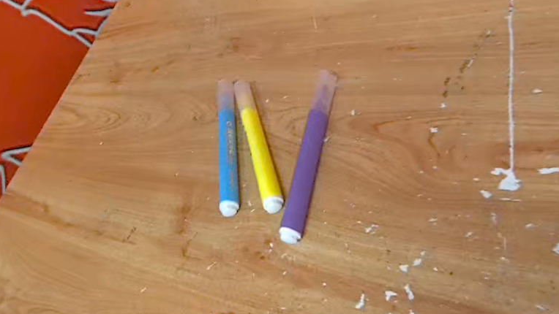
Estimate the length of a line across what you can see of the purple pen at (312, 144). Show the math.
Actual size: about 13.5 cm
Opposite edges: (288, 242), (331, 72)
Apparent size = sqrt((331 - 288)^2 + (242 - 72)^2) = 175 px
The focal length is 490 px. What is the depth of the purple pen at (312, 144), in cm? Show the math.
Depth = focal length * actual size / apparent size = 490 * 13.5 / 175 = 37.8 cm
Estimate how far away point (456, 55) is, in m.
0.347
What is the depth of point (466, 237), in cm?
27.8
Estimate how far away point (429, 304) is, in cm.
27.1
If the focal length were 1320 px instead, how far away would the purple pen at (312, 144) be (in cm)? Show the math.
Depth = focal length * actual size / apparent size = 1320 * 13.5 / 175 = 101.8 cm
